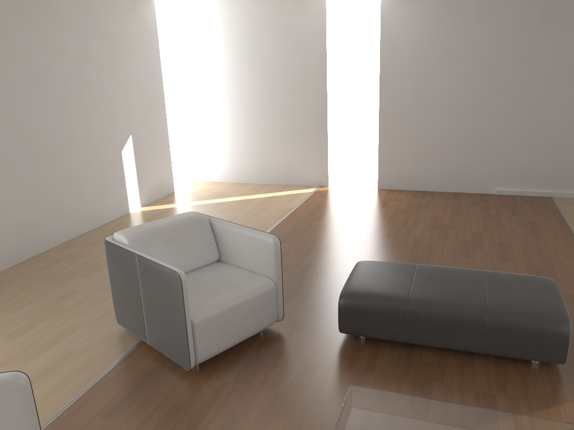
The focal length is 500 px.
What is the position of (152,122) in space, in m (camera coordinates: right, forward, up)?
(-1.77, 6.54, 1.21)

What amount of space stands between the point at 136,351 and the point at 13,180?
243 cm

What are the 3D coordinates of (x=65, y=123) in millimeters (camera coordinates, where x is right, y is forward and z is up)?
(-2280, 5112, 942)

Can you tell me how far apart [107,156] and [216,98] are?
6.98 ft

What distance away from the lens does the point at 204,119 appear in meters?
7.45

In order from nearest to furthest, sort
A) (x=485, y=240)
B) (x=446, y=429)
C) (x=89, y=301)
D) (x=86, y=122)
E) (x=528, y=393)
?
(x=446, y=429)
(x=528, y=393)
(x=89, y=301)
(x=485, y=240)
(x=86, y=122)

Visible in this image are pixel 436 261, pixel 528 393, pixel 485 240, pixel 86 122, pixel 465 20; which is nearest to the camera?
pixel 528 393

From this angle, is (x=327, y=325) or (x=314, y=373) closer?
(x=314, y=373)

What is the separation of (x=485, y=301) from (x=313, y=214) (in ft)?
10.2

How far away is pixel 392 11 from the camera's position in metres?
6.17

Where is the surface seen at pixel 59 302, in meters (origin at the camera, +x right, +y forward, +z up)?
(-1.76, 3.84, -0.68)

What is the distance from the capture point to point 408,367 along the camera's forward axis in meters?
2.86

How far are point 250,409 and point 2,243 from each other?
3.16m

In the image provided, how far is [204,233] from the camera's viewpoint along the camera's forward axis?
3470 mm

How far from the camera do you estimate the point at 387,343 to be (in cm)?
311

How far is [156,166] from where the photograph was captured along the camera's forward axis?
22.0 ft

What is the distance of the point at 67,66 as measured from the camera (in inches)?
201

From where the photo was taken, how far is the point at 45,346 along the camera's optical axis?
3.23 metres

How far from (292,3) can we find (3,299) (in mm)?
4914

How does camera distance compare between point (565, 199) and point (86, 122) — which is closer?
point (86, 122)

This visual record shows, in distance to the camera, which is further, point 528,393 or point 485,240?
point 485,240

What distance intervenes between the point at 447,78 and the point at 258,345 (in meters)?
4.52

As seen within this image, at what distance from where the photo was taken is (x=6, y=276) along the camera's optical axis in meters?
4.38
